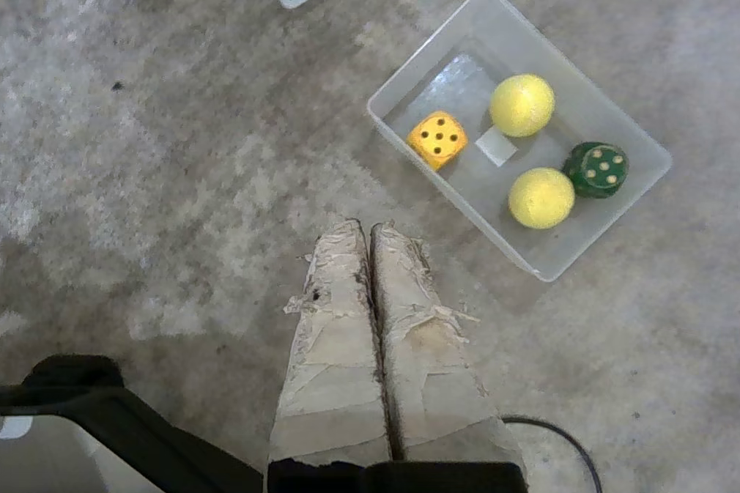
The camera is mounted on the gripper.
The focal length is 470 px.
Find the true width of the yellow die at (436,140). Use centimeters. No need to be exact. 5
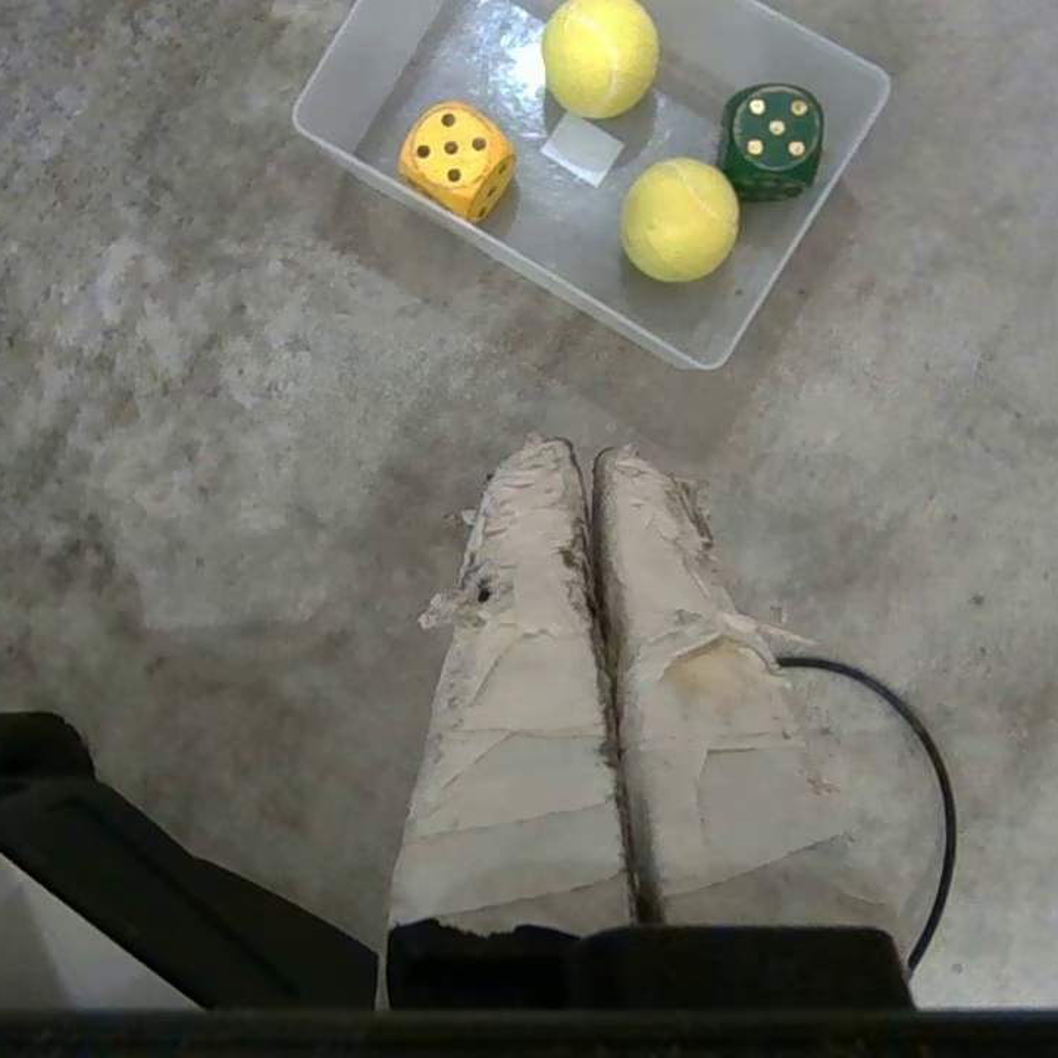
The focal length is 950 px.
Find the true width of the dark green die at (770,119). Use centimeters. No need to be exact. 5
